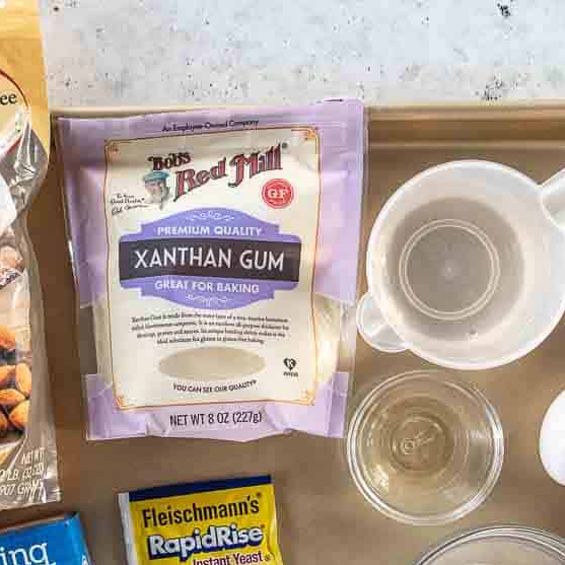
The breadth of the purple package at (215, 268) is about 14.2 centimeters.
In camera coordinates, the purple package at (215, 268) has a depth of 61.5 centimeters.
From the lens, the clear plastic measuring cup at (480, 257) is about 60.4 centimeters away.
